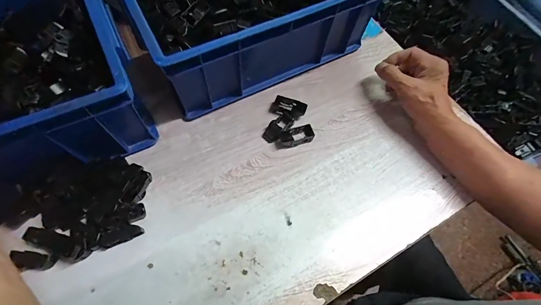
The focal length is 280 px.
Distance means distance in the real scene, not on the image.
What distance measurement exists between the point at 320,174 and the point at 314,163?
0.02 metres

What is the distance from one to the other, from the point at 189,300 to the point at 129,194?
0.488 feet

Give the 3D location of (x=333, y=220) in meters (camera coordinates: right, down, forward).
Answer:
(0.083, 0.090, 0.366)

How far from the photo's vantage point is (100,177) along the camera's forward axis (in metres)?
0.35

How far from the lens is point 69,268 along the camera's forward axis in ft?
1.09

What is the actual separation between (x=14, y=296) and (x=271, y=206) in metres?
0.26

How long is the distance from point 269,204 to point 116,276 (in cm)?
20.2

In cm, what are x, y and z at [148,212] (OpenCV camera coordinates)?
(-15.6, 7.7, 35.7)

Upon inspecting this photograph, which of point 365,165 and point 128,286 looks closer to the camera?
point 128,286

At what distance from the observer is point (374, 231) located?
1.189ft

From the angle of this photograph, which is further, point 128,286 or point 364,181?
point 364,181

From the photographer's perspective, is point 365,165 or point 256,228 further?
point 365,165

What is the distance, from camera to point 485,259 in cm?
106.3

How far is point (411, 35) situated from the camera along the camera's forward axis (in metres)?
0.62

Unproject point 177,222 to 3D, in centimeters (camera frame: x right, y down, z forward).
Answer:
(-11.8, 9.0, 35.6)

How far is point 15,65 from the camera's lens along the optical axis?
374 millimetres

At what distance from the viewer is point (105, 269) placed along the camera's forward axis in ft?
1.09

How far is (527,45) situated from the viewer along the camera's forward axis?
0.54 metres

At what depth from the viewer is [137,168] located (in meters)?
0.38

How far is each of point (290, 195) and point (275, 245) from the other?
6.9 centimetres

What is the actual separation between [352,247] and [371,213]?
0.05 meters
